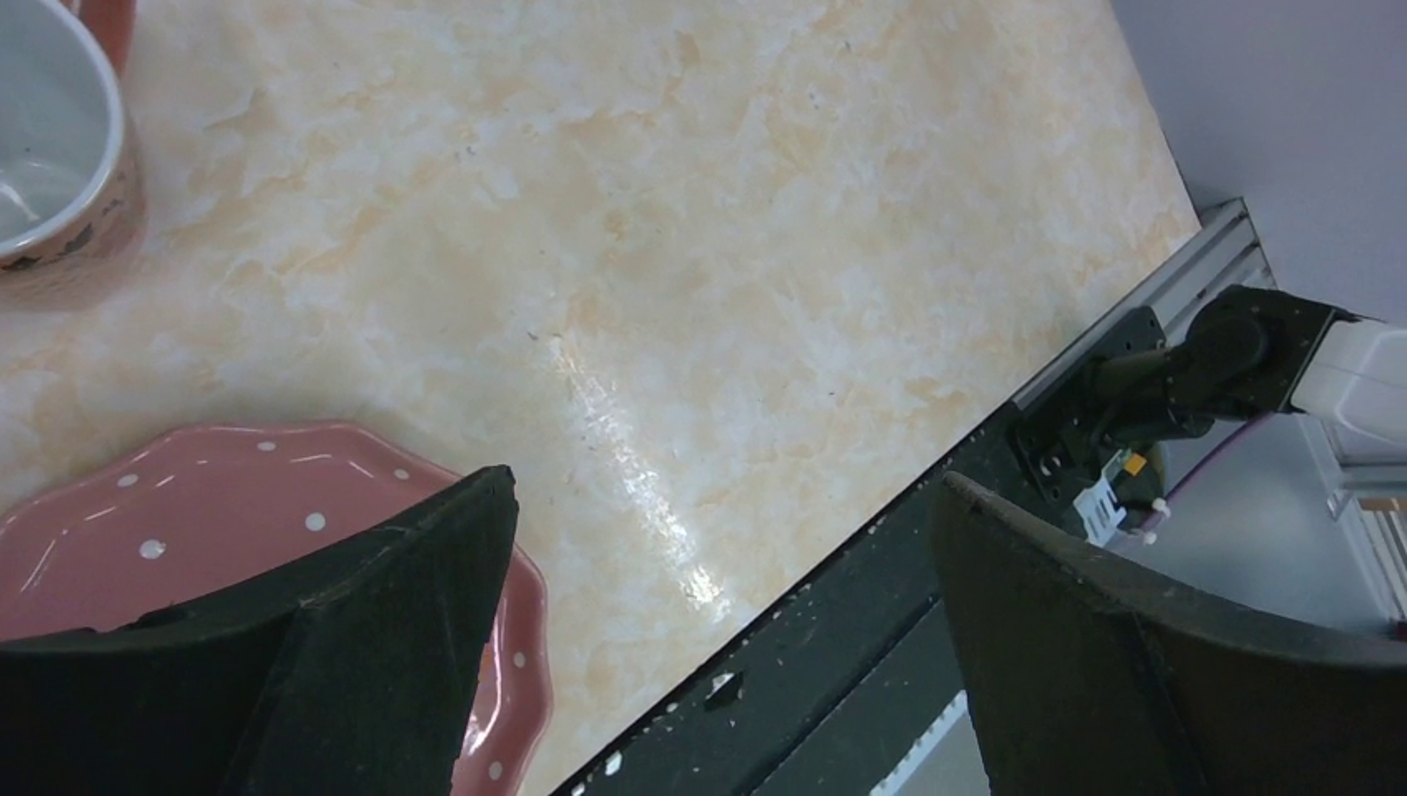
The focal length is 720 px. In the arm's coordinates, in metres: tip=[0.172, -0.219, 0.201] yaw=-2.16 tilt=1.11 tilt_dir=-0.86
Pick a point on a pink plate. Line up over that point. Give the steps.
Pink plate: pixel (226, 498)
Going straight down, the gripper lands at: (509, 509)
Gap right in the image: about -0.104 m
Gap up in the image: about 0.003 m
Image right, in the arm's axes = (cos(yaw), sin(yaw)) = (cos(-2.16), sin(-2.16)) = (-0.556, -0.831)
Image up, in the arm's axes = (-sin(yaw), cos(yaw)) = (0.831, -0.556)
Move = gap right * image right + gap up * image up = -0.104 * (-0.556, -0.831) + 0.003 * (0.831, -0.556) = (0.060, 0.085) m
Target = tip + move = (0.172, -0.219) + (0.060, 0.085) = (0.232, -0.134) m
Distance to move = sqrt(0.060^2 + 0.085^2) = 0.104 m
Lined up already (within 0.02 m)? 0.104 >= 0.02, so no
